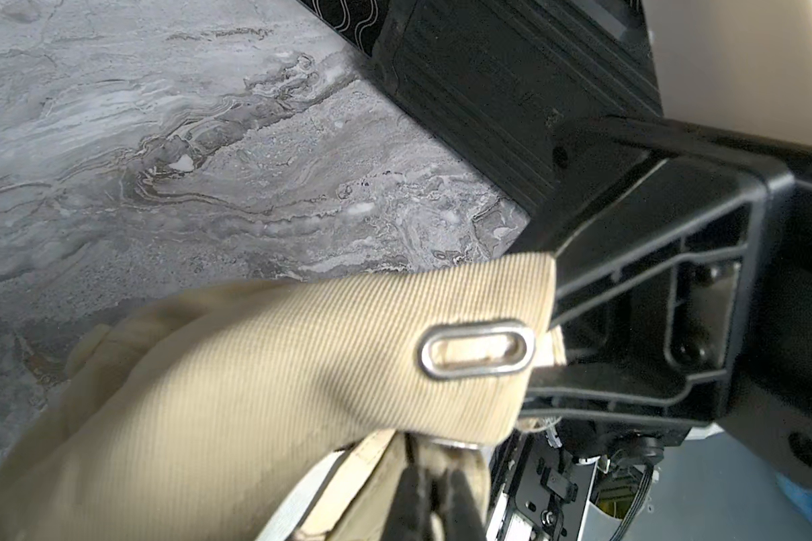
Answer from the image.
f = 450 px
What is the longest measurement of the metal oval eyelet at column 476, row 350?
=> 0.024 m.
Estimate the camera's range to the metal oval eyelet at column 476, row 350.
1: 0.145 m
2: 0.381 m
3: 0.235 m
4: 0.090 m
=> 4
